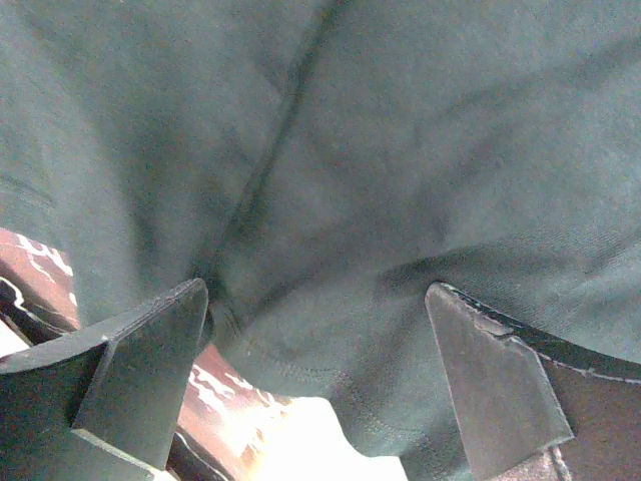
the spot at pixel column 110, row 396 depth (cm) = 8
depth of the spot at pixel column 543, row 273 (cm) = 13
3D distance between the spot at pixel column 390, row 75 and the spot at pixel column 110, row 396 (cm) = 11
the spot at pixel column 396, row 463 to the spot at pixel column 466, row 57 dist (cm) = 19
